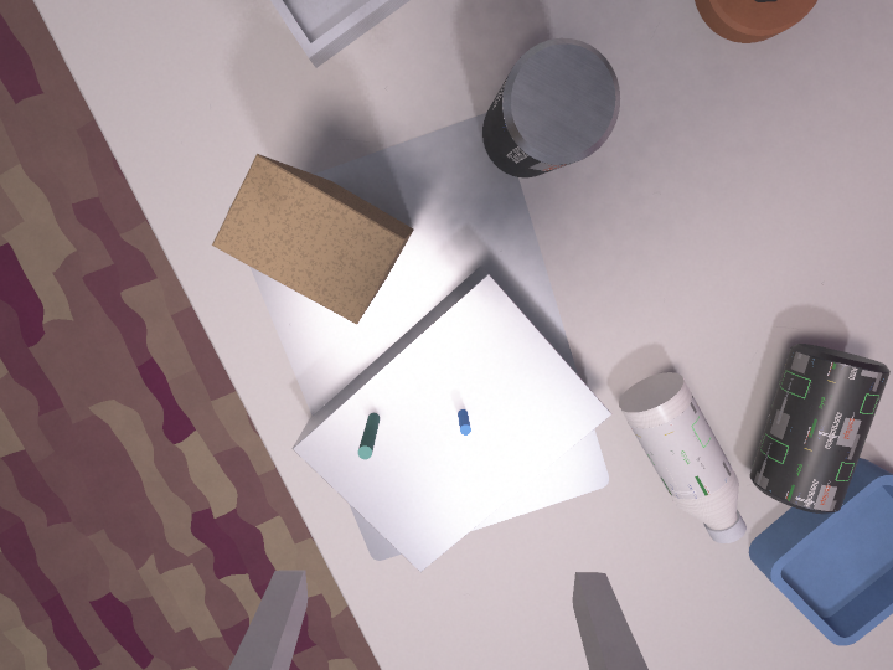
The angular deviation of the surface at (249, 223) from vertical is 90 degrees.
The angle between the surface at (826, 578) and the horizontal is 0 degrees.
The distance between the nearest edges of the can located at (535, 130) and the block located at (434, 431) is 7.3 centimeters.
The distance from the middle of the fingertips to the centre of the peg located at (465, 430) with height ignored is 6.5 centimeters.
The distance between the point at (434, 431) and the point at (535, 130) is 21.6 centimeters.
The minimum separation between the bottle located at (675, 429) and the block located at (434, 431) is 2.0 centimeters.
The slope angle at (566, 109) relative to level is 0 degrees.
